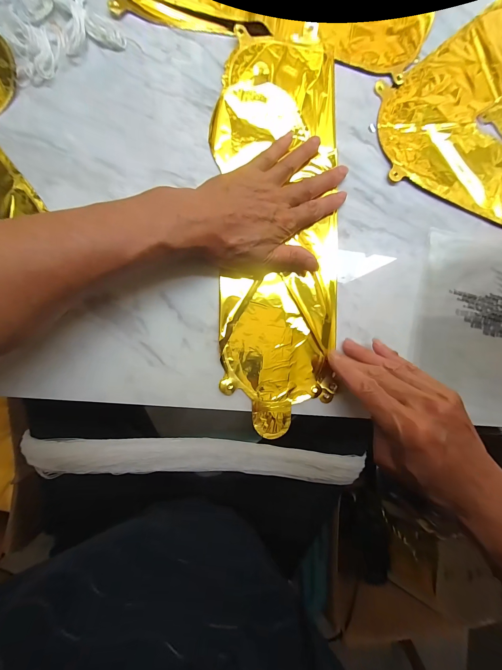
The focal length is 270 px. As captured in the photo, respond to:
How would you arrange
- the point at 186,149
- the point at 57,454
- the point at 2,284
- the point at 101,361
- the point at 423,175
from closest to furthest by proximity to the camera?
the point at 2,284, the point at 101,361, the point at 186,149, the point at 423,175, the point at 57,454

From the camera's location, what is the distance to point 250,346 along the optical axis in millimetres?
280

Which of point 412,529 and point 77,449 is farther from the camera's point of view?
point 412,529

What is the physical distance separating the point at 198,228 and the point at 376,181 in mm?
227

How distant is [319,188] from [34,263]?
26.6cm

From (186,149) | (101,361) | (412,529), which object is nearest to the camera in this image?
(101,361)

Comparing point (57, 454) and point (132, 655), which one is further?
point (57, 454)

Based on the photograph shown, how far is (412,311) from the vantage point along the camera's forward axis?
30.9 cm

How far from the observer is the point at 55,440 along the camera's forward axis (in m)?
0.386

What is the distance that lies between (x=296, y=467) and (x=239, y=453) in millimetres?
103

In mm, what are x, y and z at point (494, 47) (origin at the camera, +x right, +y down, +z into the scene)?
(311, -367, 347)

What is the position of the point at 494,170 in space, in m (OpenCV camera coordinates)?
(0.297, -0.201, 0.331)

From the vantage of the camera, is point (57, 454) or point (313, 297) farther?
point (57, 454)

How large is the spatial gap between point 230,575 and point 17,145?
466 millimetres

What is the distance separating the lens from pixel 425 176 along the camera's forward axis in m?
0.318

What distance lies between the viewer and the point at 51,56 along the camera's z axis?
10.30 inches

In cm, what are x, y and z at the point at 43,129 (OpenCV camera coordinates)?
(-20.0, -19.7, 26.0)

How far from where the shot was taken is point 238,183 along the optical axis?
26.0 cm

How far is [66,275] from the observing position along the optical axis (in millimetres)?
183

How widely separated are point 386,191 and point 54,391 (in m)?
0.406

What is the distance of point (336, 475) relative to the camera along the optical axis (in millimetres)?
466

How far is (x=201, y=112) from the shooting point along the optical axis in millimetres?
288

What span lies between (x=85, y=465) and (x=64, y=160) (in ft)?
1.277
